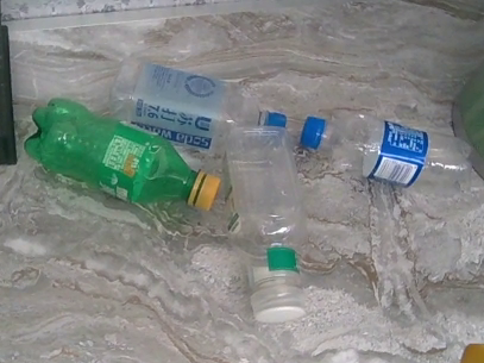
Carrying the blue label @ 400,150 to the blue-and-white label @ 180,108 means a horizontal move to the left in the frame.
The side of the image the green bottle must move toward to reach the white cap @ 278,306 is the right.
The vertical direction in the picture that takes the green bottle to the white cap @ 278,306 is down.
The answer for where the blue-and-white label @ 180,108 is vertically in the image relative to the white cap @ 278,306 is up.
